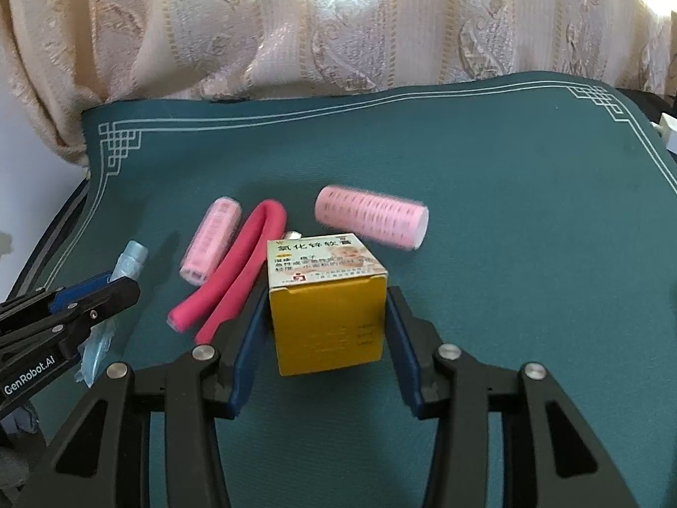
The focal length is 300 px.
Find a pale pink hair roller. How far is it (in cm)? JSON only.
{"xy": [389, 220], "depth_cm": 17.2}
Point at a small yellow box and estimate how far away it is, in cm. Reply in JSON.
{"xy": [326, 284], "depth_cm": 10.1}
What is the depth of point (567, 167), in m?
0.185
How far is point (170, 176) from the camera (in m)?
0.338
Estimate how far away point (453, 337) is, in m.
0.136
